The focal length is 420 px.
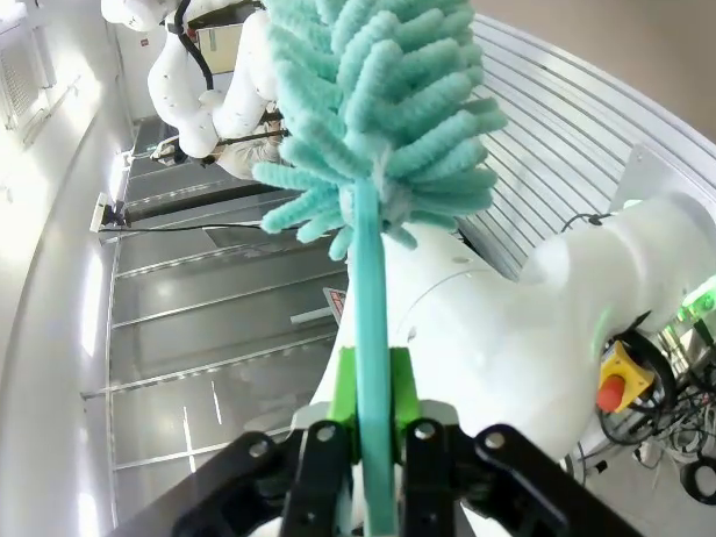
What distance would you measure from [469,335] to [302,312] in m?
3.03

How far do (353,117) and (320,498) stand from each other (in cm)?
11.1

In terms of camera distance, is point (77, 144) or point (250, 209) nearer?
point (77, 144)

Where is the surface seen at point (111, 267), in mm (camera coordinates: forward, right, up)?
(3331, -2228, 12)

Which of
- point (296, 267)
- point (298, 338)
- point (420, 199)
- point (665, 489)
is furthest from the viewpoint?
point (296, 267)

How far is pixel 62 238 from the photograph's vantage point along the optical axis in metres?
2.64

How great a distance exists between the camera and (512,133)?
68.8 cm

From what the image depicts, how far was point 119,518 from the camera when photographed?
197.2 centimetres

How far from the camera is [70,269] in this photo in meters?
2.70

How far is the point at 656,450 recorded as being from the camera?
3.498ft

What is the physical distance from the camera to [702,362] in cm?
36.0

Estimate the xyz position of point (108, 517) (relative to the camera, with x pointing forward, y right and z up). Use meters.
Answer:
(1.913, -1.534, -1.515)

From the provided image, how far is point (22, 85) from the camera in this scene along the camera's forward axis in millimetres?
2080

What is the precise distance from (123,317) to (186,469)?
1.39 meters

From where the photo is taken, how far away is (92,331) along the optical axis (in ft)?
9.29

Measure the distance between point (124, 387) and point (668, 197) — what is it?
3117 millimetres

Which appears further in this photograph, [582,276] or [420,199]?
[582,276]
